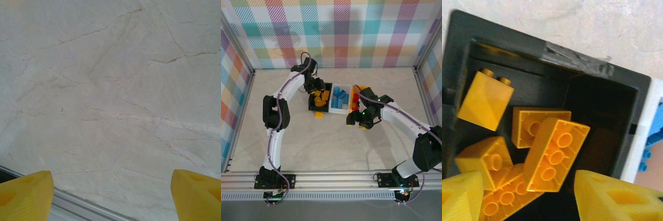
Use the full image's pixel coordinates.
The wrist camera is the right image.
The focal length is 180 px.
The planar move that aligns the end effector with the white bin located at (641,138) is 3 inches right and 0 inches up.
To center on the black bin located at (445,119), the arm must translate left.
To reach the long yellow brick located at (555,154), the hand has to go right.
